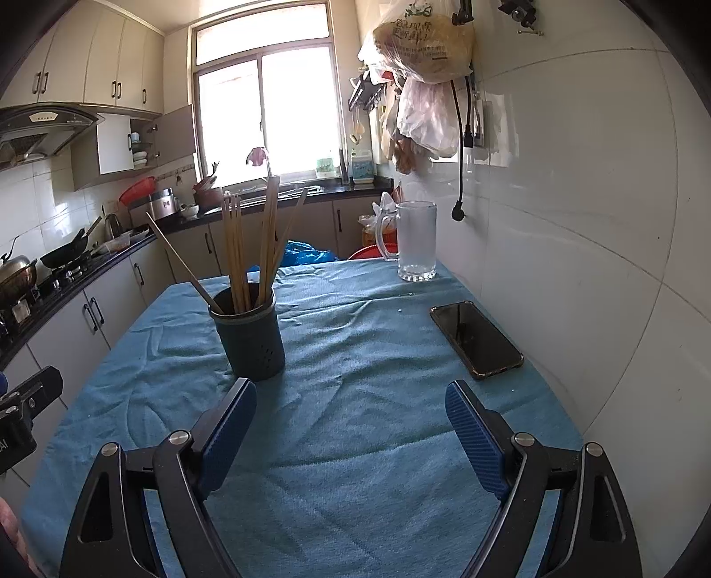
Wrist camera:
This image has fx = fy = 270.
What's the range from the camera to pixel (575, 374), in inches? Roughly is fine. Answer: Pixel (575, 374) sits about 13 inches away.
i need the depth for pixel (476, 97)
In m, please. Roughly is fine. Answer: Estimated at 0.45 meters.
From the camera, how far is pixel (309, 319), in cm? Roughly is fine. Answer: It's 44 centimeters away.
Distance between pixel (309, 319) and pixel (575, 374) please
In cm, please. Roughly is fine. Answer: The distance is about 47 centimeters.
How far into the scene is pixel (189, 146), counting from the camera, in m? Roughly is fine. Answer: 1.56 meters.
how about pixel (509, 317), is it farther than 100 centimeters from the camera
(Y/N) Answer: N.
